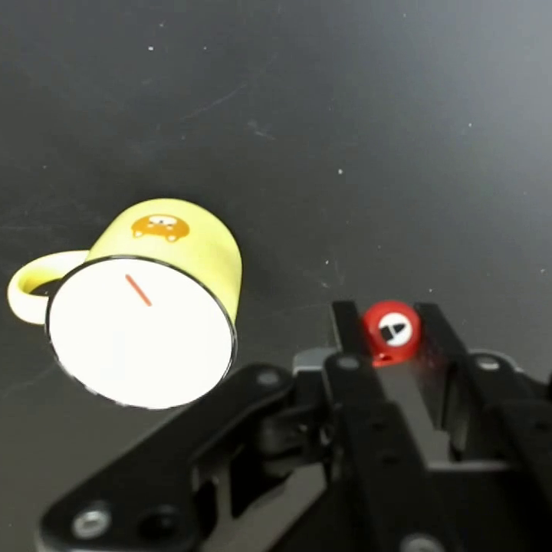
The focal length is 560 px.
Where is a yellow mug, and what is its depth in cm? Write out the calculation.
Position in the image: (136, 315)
Opposite edges: (57, 360), (240, 260)
Size in the image = sqrt((240 - 57)**2 + (360 - 260)**2) = 209 px
True size ~ 11.2 cm
Depth = focal length * true size / size in the image = 560 * 11.2 / 209 = 30.0 cm
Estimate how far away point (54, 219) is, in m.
0.346
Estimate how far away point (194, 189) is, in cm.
33.3
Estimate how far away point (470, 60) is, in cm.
29.1
